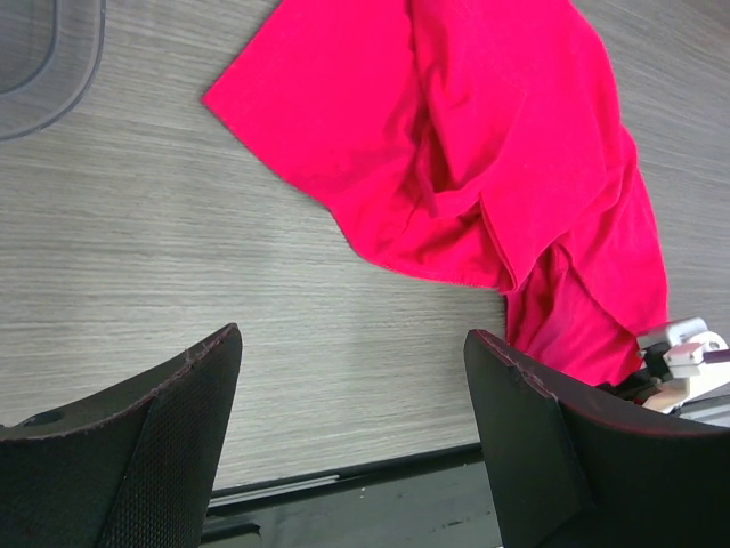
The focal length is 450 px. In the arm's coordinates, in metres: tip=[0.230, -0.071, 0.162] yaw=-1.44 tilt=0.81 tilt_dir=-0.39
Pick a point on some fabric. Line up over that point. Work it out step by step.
Fabric: pixel (454, 130)
Where the gripper would land: (246, 263)
Offset right in the image ≈ 0.143 m
Offset up in the image ≈ 0.086 m
Image right, in the arm's axes = (cos(yaw), sin(yaw)) = (cos(-1.44), sin(-1.44)) = (0.130, -0.991)
Image up, in the arm's axes = (-sin(yaw), cos(yaw)) = (0.991, 0.130)
Move = offset right × image right + offset up × image up = 0.143 × (0.130, -0.991) + 0.086 × (0.991, 0.130) = (0.104, -0.131) m
Target = tip + move = (0.230, -0.071) + (0.104, -0.131) = (0.334, -0.202) m
Distance to move = √(0.104² + (-0.131)²) = 0.167 m
Lined up to begin with (within 0.02 m)? 0.167 ≥ 0.02, so no
